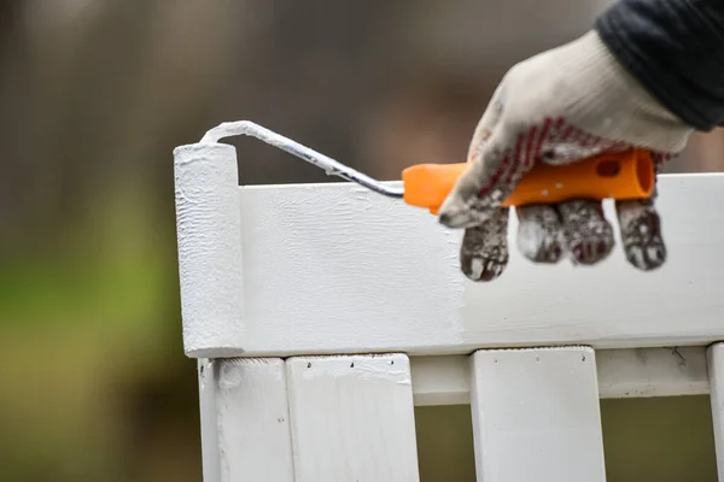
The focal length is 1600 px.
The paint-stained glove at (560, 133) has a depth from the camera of 74 centimetres.
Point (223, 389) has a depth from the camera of 88 centimetres.
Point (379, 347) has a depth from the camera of 89 centimetres.
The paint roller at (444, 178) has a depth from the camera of 80 centimetres.
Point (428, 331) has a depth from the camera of 89 centimetres.
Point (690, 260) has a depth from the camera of 92 centimetres.
